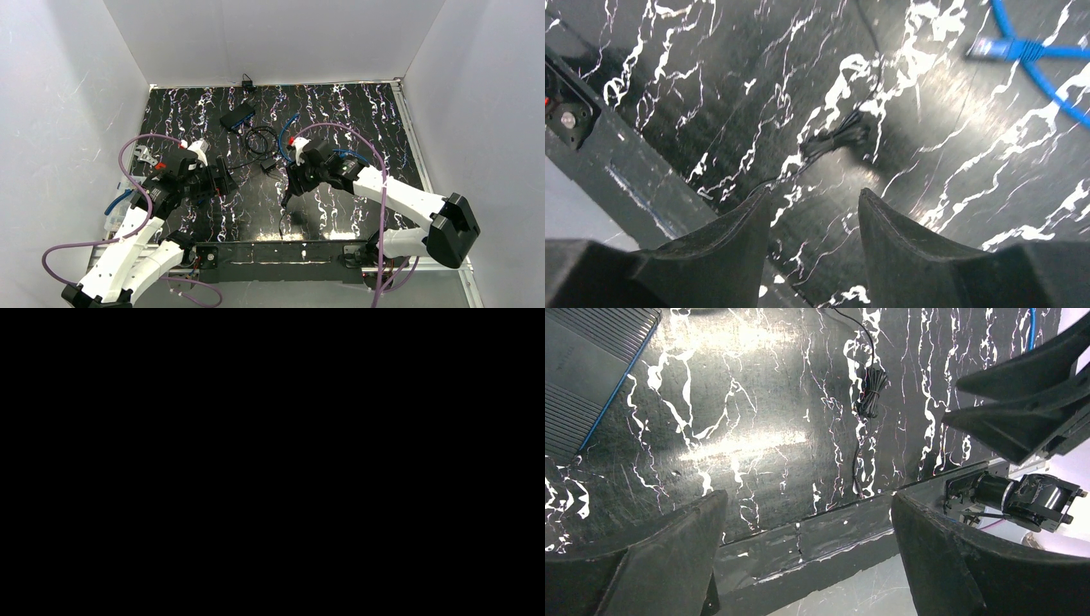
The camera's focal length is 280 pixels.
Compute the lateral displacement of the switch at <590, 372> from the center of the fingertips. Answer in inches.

left: 6.4 inches

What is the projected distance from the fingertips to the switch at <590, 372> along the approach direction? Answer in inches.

about 4.0 inches

